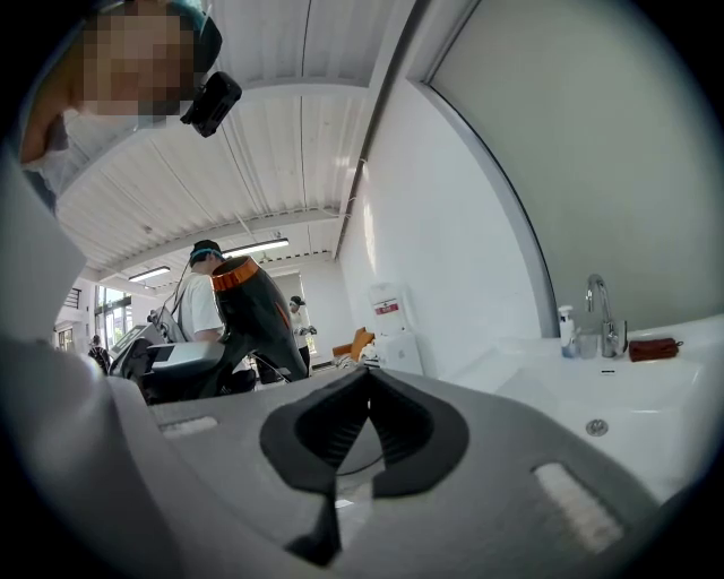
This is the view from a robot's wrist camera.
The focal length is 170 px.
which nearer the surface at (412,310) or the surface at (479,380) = surface at (479,380)
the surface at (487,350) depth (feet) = 2.4
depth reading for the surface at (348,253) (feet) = 10.8
